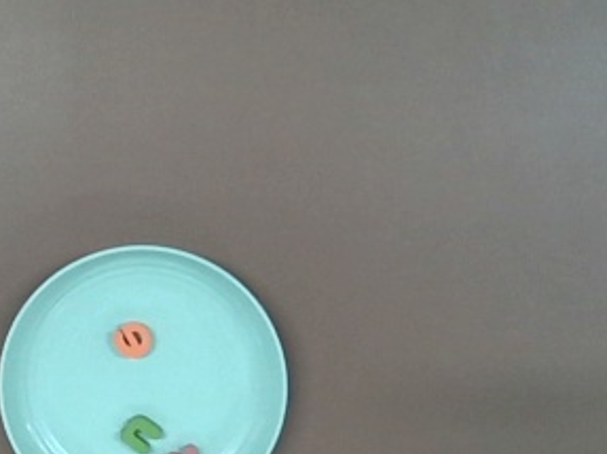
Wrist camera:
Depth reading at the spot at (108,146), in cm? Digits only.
55.9
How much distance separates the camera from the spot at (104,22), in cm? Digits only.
55.5
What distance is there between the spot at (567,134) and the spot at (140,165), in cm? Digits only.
29.2
